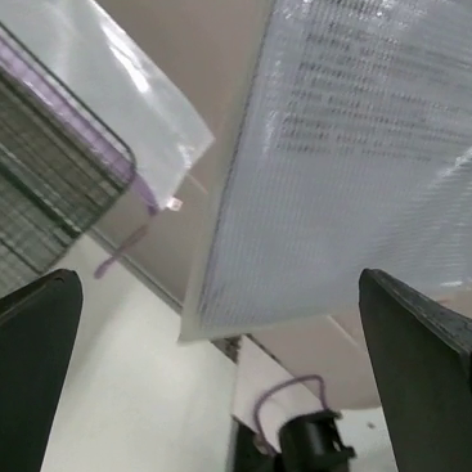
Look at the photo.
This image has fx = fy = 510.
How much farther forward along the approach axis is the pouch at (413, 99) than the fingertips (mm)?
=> The pouch at (413, 99) lies ahead of the gripper tips, along the gripper axis, by 92 millimetres.
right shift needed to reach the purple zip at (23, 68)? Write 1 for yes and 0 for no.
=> 0
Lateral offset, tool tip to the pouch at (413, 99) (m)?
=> The arm's lateral step to align the jaws with the pouch at (413, 99) is 0.081 metres to the right.
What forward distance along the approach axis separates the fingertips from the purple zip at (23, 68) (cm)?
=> Along the gripper's pointing direction, the purple zip at (23, 68) lies ahead of the fingertips by 27.3 centimetres.
